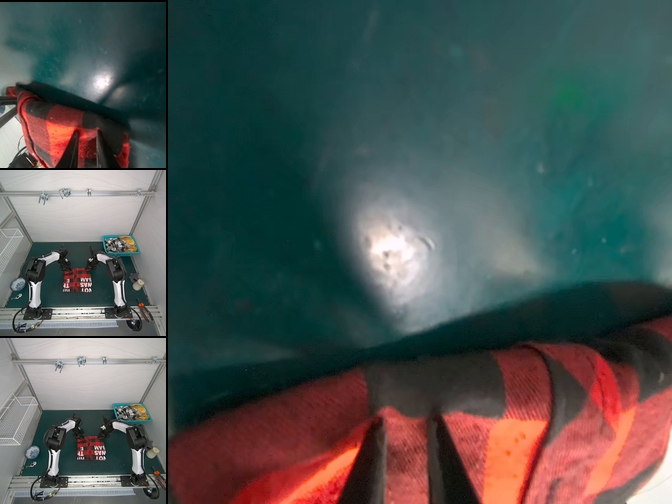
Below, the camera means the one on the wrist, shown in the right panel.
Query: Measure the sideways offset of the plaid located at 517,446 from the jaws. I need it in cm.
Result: For the plaid located at 517,446: 4 cm to the right.
